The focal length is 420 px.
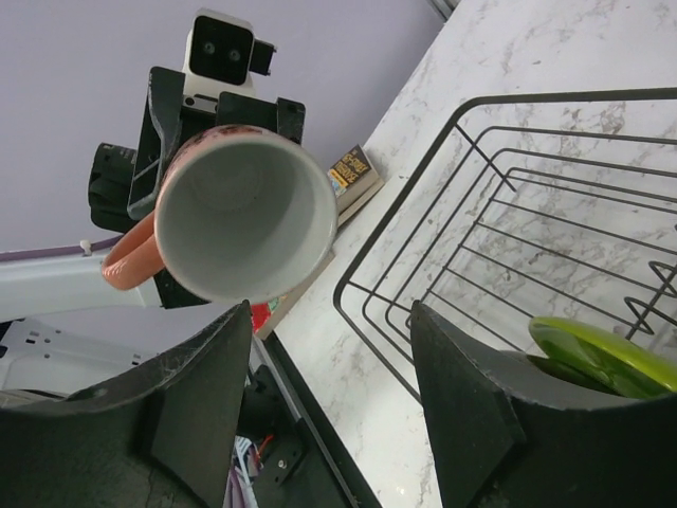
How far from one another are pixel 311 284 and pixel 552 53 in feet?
1.557

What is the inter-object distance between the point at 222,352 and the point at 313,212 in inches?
3.07

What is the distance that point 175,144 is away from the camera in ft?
0.706

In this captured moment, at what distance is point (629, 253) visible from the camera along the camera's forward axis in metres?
0.341

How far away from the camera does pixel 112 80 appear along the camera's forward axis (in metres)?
0.642

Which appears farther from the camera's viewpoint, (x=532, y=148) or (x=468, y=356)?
(x=532, y=148)

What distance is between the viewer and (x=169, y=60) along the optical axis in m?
0.666

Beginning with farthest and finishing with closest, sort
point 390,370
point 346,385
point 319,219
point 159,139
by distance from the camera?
point 346,385 → point 390,370 → point 159,139 → point 319,219

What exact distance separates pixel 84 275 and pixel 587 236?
45.8 centimetres

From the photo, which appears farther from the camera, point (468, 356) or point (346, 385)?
point (346, 385)

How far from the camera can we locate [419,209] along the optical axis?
0.576 m

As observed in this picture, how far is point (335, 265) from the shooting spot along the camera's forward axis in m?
0.666

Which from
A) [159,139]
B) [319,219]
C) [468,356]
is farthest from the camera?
[159,139]

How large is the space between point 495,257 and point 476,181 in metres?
0.095

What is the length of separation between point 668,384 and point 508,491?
0.143 metres

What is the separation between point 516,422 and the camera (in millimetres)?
64

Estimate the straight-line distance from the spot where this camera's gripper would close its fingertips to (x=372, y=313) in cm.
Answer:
40.4

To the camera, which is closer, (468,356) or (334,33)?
(468,356)

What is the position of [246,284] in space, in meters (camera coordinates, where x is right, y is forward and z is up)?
(-0.037, 0.171, -0.012)

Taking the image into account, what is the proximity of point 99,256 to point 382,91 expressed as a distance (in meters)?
0.644

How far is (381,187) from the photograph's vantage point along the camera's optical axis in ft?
2.209

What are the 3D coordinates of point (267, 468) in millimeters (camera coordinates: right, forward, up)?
(-91, 538, -279)

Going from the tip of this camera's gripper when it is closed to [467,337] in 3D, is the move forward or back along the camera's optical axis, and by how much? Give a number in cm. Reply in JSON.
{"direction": "back", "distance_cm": 4.0}

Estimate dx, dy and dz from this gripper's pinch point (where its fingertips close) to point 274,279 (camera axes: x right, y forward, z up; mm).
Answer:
(-24, 24, 10)

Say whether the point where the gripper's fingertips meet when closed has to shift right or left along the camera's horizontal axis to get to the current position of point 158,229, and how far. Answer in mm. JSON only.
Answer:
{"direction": "left", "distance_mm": 60}

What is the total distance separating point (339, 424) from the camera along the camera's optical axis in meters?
0.497

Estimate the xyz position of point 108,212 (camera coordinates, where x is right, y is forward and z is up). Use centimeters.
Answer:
(-18.3, 33.0, 3.4)
